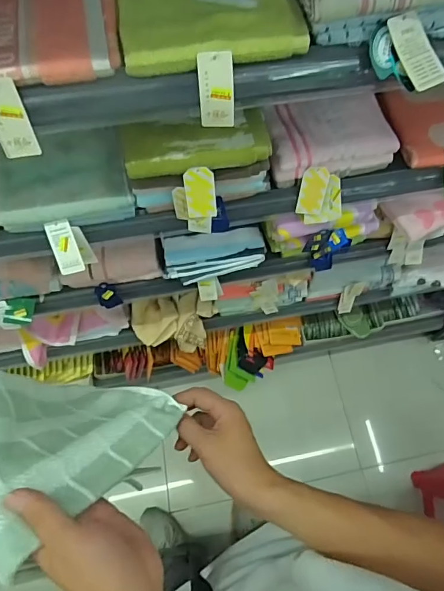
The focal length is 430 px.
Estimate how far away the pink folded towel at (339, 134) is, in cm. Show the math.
Endpoints: (271, 158), (398, 140)
True size ≈ 19.7 cm
Size in the image = sqrt((398 - 271)^2 + (158 - 140)^2) = 128 px
Distance from the camera = focal length * true size / size in the image = 430 * 19.7 / 128 = 66.2 cm
